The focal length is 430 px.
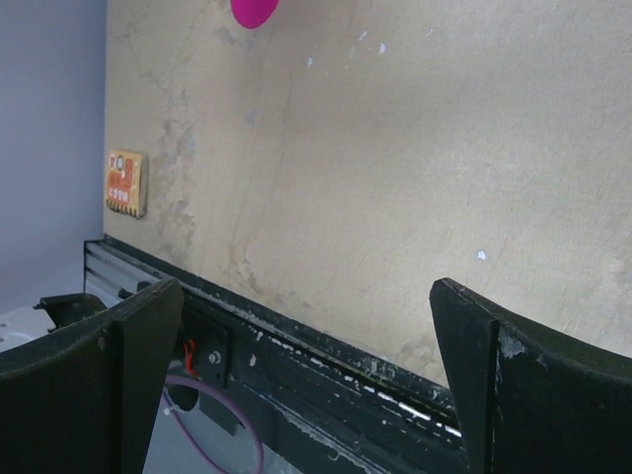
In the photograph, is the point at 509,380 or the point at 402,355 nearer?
the point at 509,380

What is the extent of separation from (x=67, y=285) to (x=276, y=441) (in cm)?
47.3

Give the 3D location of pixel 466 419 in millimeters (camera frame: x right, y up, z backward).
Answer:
(42, -51, -119)

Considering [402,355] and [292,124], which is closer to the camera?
[402,355]

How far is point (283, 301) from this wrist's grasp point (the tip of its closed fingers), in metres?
0.257

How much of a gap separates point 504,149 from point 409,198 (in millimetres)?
71

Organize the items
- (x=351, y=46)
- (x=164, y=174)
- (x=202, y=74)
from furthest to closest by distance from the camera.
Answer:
(x=164, y=174), (x=202, y=74), (x=351, y=46)

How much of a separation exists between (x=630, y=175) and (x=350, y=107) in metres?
0.191

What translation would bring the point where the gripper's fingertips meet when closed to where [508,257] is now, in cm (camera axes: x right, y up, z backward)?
(12.2, 0.5, -11.6)

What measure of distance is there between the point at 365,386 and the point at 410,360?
47mm

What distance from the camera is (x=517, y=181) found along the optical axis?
25.9 centimetres

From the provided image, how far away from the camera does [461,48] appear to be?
0.907 feet

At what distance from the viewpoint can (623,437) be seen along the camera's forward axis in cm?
6.0

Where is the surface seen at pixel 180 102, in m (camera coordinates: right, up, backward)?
(-0.157, 0.155, -0.493)

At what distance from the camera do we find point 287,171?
1.266 ft

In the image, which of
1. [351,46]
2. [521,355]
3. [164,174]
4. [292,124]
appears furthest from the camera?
[164,174]

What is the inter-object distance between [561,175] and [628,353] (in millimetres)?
102

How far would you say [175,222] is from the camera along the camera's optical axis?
51.8cm

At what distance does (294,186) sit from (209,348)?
21.0 cm

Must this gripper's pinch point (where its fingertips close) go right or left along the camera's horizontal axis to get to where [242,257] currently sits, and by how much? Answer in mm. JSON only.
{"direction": "left", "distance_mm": 72}

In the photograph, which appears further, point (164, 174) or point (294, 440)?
point (164, 174)

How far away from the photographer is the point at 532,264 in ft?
0.839

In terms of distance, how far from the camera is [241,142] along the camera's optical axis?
0.426 m

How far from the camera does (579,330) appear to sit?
24.1 centimetres

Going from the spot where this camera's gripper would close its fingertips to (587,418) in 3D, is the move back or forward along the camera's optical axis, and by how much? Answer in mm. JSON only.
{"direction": "back", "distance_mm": 82}

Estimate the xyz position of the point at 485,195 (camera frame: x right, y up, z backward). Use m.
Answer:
(0.107, 0.026, -0.272)

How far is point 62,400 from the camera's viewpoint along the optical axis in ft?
0.254
